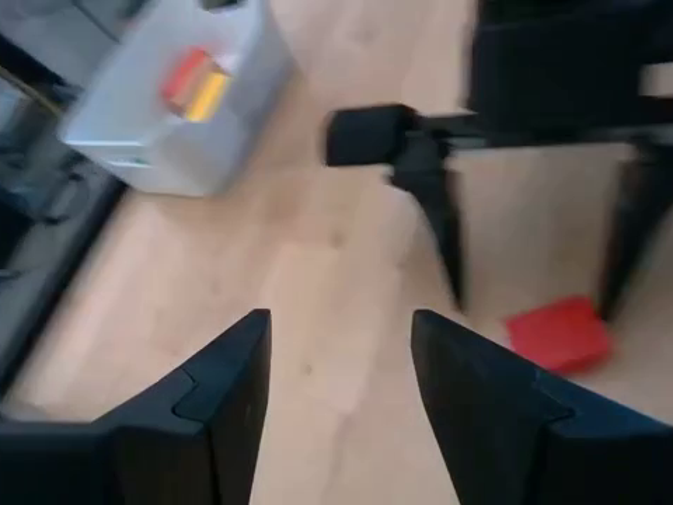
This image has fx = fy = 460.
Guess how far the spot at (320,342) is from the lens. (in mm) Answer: 280 mm
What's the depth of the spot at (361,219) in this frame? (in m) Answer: 0.316 m
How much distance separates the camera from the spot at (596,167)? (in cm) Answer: 27.2 cm
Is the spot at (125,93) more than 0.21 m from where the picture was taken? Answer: yes
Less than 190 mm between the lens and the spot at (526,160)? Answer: no
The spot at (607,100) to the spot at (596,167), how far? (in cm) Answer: 14.7 cm
